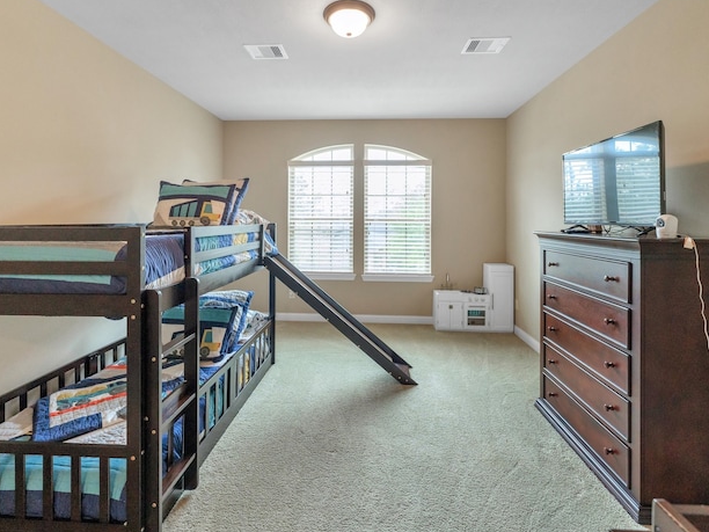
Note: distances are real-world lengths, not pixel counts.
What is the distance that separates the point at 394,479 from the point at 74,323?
2.20 m

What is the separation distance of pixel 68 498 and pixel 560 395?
254 centimetres

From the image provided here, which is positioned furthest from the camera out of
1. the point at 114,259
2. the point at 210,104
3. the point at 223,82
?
the point at 210,104

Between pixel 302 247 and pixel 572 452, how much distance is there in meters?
3.70

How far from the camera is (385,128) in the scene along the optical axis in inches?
192

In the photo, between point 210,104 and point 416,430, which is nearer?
point 416,430

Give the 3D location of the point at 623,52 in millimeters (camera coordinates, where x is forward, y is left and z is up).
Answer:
(2564, -1775, 1403)

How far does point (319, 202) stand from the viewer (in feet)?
16.5

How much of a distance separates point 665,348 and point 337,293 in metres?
3.71

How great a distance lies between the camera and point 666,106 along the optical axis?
2204 millimetres

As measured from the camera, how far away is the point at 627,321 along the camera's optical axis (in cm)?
175

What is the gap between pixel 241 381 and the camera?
8.85ft

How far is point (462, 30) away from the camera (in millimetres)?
2608

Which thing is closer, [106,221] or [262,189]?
[106,221]

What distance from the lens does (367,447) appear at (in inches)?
86.7

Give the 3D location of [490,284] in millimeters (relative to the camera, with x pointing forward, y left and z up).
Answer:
(4591, -1608, -220)

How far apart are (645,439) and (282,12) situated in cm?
297

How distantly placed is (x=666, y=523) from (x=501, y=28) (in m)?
2.81

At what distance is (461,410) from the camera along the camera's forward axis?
8.70ft

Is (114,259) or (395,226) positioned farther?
(395,226)

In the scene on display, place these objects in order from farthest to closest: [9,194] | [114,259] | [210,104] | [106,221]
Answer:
[210,104]
[106,221]
[9,194]
[114,259]

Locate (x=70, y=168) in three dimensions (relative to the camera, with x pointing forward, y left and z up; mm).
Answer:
(2536, 1838, 628)

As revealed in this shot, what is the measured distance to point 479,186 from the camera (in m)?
4.85
